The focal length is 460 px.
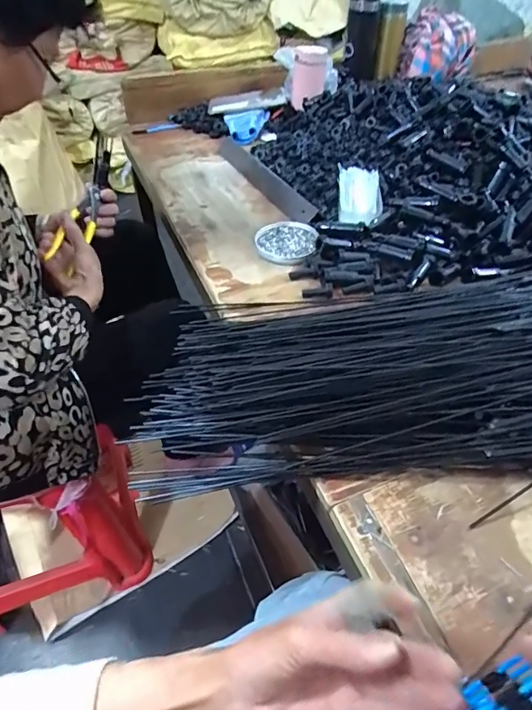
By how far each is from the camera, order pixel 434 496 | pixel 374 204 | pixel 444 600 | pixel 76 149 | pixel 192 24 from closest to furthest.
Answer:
pixel 444 600 < pixel 434 496 < pixel 374 204 < pixel 192 24 < pixel 76 149

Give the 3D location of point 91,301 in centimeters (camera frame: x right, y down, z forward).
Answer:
(-25.6, -7.9, 67.2)

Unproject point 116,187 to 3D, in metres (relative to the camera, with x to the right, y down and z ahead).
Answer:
(-0.702, -0.786, 2.142)

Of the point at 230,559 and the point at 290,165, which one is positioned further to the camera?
the point at 230,559

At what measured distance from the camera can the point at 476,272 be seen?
22.19 inches

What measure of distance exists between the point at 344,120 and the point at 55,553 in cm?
110.7

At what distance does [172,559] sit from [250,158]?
881mm

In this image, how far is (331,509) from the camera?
384 mm

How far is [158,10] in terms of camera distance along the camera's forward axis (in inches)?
70.41

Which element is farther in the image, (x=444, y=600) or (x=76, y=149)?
(x=76, y=149)

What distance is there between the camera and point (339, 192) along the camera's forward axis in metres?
0.699

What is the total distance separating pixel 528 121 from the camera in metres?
0.736

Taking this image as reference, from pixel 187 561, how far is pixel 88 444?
0.512 meters

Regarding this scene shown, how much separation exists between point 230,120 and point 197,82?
0.422 feet

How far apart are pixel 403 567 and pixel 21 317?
456 mm

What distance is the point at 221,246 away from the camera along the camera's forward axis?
2.123 ft

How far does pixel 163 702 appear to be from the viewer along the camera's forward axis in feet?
0.991

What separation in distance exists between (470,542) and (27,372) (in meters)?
0.467

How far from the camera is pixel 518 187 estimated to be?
65.5 centimetres

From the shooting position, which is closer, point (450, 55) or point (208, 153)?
point (208, 153)

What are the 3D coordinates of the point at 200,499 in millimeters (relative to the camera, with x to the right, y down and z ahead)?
(-163, 362, 1148)

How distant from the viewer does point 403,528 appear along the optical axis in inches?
14.48

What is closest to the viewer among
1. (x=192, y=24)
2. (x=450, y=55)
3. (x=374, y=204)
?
(x=374, y=204)
